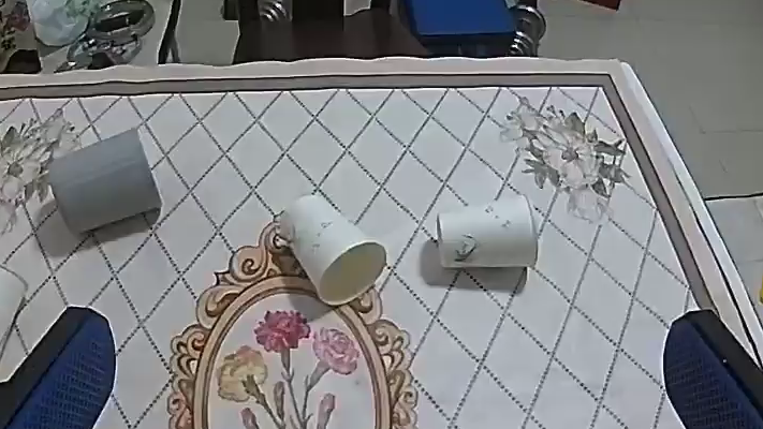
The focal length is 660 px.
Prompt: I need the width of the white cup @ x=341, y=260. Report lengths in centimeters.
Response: 6.0 centimeters

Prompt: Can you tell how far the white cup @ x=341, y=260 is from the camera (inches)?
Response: 21.9 inches

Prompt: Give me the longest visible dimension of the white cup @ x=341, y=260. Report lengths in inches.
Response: 4.1 inches

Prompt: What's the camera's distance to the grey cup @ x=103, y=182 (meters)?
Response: 0.587 meters

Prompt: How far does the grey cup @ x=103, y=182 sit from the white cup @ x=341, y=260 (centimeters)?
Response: 24.0 centimeters

